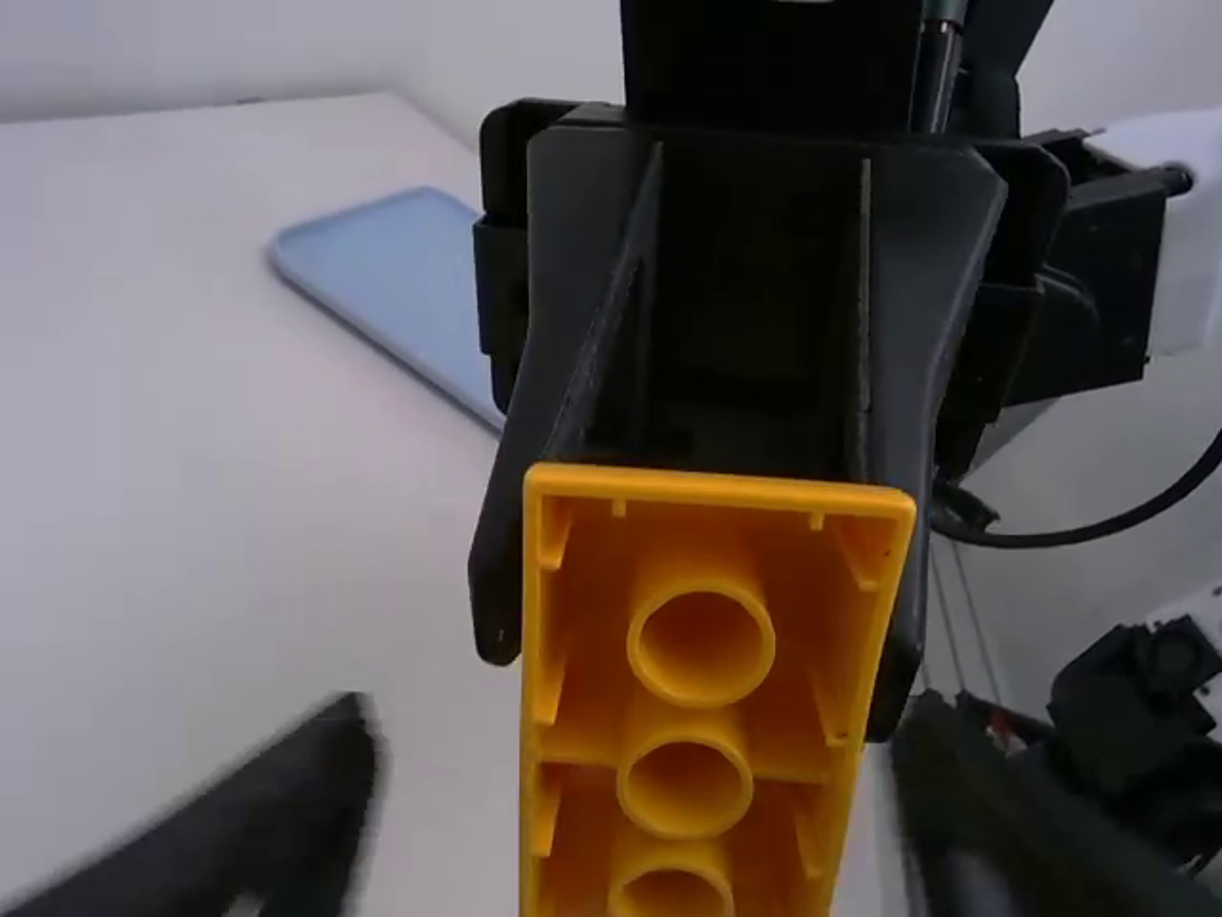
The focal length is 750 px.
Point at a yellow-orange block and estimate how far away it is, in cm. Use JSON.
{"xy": [707, 612], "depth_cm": 7.3}
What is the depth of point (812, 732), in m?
0.072
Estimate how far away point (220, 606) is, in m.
0.311
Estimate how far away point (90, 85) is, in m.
0.514
